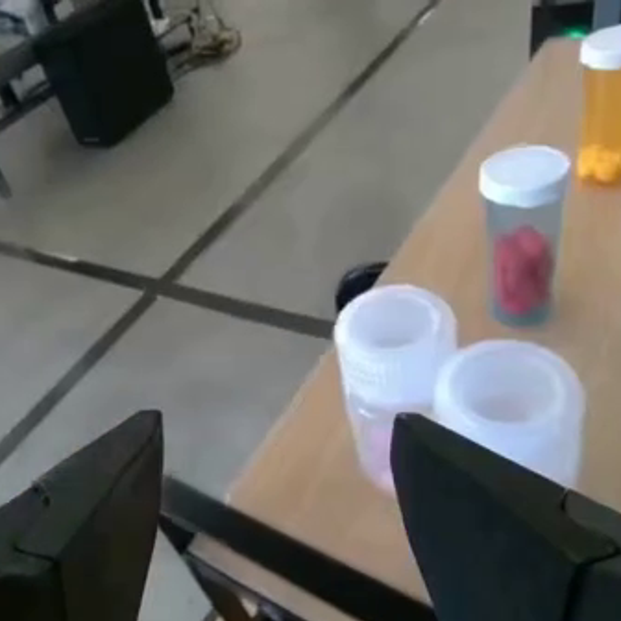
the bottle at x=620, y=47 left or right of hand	right
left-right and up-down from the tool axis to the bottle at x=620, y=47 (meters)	0.140 to the right, 0.083 up
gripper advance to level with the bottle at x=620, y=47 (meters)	0.160
